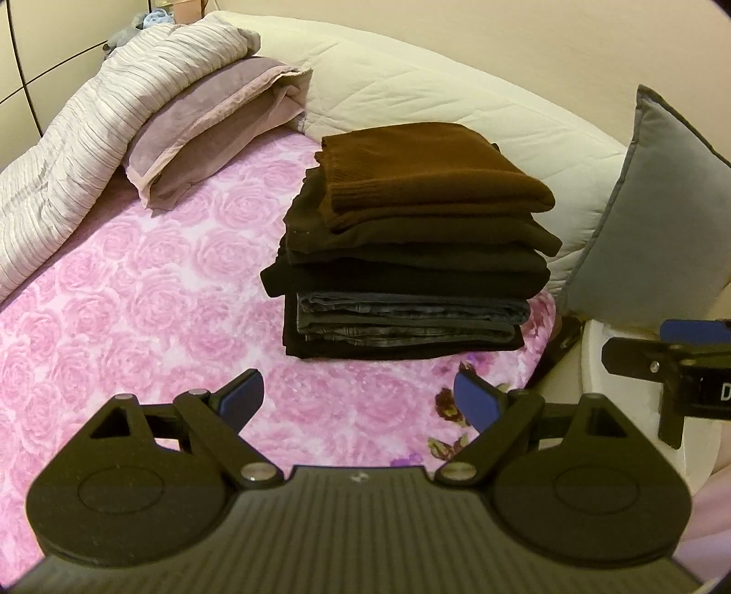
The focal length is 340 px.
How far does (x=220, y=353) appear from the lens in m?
0.469

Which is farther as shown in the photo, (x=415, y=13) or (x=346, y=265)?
(x=415, y=13)

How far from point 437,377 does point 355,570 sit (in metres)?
0.446

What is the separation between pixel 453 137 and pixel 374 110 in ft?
0.830

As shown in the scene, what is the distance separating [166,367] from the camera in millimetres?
448

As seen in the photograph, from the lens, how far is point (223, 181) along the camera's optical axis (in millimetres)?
678

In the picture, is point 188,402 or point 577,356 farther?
point 577,356

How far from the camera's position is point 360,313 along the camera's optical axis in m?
0.424

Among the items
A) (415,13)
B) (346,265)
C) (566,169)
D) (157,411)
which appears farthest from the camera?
(415,13)

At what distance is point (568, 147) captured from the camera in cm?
46.3

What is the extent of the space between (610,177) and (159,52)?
0.940 metres

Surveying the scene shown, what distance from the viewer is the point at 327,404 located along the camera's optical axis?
1.429ft

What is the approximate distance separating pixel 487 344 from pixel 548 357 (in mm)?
330

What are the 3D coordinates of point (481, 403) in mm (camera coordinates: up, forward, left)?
(-38, 106, -42)

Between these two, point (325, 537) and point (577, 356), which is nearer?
point (325, 537)

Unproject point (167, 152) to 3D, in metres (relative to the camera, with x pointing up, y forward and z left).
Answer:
(0.277, 0.559, 0.380)

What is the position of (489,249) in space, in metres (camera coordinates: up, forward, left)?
(0.048, 0.370, -0.152)

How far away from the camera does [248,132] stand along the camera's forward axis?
2.316 ft

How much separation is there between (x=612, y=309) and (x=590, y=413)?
0.566 meters

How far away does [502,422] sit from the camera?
0.252ft

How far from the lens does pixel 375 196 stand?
319mm

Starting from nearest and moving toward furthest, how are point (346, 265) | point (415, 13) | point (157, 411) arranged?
point (157, 411) → point (346, 265) → point (415, 13)

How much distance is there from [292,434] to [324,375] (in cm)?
9.4
